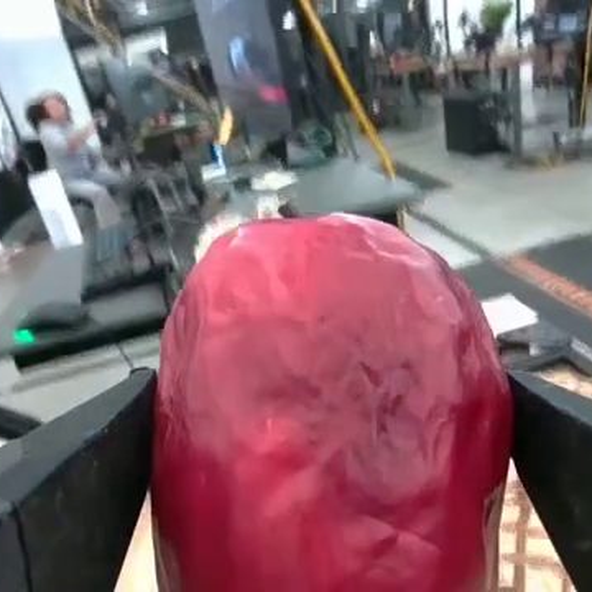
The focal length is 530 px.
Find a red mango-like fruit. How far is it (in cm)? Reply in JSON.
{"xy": [331, 410], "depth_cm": 7.6}
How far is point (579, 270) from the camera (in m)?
2.627
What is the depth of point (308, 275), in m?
0.082
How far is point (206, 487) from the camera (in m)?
0.077
